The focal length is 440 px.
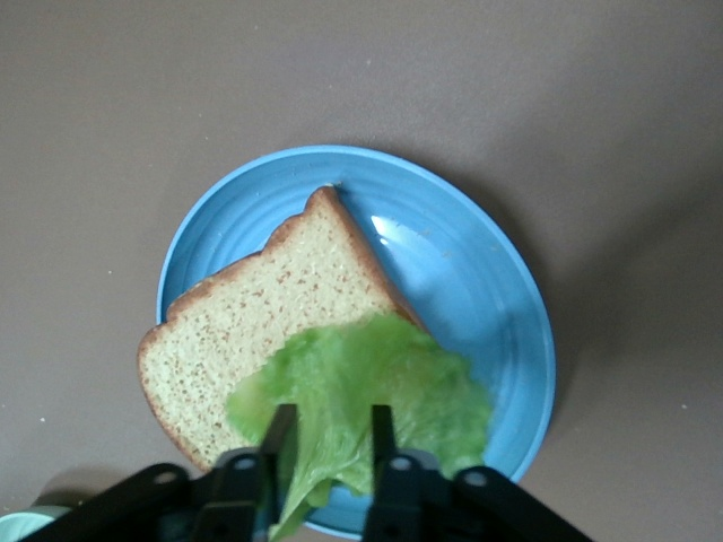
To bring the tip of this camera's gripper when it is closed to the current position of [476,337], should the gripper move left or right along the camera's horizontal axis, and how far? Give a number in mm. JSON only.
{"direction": "right", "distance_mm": 63}

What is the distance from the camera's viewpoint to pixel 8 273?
31.0 cm

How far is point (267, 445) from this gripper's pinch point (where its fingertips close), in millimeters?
40

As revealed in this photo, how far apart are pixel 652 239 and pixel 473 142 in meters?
0.085

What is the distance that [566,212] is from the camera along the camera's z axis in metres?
0.188

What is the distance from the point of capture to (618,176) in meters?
0.178

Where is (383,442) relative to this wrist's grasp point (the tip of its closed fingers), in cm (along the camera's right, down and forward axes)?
(1.7, -0.9, -3.3)

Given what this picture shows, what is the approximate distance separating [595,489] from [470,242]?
0.140 m

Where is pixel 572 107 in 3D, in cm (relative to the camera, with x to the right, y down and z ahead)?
(8.5, -6.8, 17.8)

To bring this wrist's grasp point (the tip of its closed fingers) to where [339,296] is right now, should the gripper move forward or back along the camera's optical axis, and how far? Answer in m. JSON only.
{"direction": "forward", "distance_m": 0.041}

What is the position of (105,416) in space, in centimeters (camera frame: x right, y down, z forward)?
(-18.7, 10.4, 31.4)

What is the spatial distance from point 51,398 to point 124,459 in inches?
2.93

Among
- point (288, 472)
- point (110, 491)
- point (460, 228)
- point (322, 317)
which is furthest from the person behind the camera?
point (322, 317)

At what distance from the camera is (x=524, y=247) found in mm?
197

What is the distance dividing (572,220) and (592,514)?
0.484ft

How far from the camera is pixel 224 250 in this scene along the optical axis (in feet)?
0.763

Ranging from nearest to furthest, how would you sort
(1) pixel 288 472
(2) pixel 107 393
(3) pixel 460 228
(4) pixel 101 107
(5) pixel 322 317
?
1. (1) pixel 288 472
2. (3) pixel 460 228
3. (5) pixel 322 317
4. (4) pixel 101 107
5. (2) pixel 107 393

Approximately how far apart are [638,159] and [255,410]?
19.0cm

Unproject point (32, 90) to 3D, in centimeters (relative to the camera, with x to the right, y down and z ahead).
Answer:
(-20.3, -11.1, 26.5)

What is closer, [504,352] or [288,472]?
[288,472]

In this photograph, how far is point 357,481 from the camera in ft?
0.568

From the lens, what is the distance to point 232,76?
222mm

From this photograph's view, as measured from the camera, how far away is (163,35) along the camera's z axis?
22.9 centimetres

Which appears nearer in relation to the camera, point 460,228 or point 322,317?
point 460,228

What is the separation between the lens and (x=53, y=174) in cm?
27.6

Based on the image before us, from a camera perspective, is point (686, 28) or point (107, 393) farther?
point (107, 393)

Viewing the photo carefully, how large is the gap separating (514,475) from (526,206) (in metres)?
0.122
